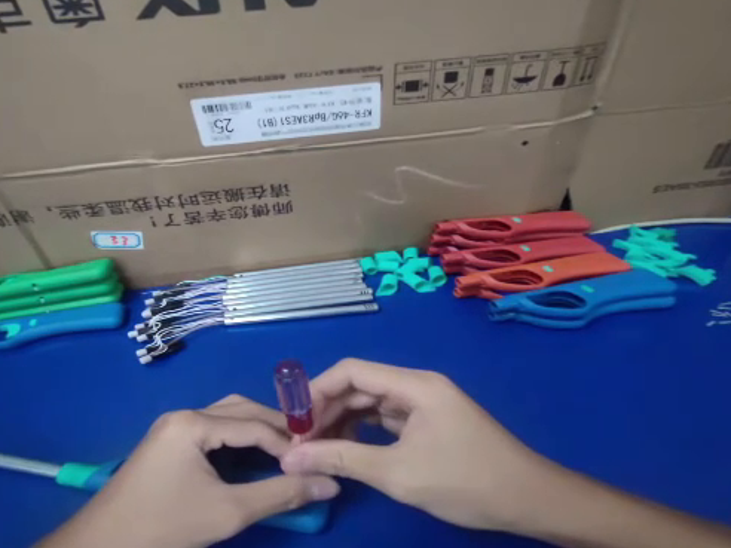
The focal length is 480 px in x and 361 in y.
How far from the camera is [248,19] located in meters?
0.285

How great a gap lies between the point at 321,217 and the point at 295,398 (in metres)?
0.271

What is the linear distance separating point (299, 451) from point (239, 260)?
27.8 cm

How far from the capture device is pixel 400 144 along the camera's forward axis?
1.297 feet

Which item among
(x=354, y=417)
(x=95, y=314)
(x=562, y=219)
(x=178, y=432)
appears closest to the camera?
(x=178, y=432)

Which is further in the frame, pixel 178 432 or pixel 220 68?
pixel 220 68

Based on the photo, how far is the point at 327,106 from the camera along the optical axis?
1.147 feet

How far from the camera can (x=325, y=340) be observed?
0.393m

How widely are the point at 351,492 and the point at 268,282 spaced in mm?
244

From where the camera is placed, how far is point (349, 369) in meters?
0.237

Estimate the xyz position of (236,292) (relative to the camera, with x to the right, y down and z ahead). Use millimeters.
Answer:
(-123, 22, 437)

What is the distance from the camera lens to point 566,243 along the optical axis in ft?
1.583

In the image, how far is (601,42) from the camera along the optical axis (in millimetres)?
380

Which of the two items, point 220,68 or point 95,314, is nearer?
point 220,68

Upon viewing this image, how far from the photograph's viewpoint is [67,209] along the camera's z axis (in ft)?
1.213

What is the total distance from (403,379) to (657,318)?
11.48 inches

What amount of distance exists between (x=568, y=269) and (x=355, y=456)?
11.81 inches

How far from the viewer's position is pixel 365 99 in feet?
1.159

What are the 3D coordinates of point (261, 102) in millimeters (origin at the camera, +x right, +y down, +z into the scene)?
(-79, -171, 334)

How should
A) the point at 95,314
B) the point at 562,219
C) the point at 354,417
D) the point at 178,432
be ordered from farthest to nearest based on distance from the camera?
the point at 562,219 → the point at 95,314 → the point at 354,417 → the point at 178,432

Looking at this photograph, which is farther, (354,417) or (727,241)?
(727,241)

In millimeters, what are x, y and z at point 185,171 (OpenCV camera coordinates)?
(-150, -112, 367)

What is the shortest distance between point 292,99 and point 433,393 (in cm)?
28.0
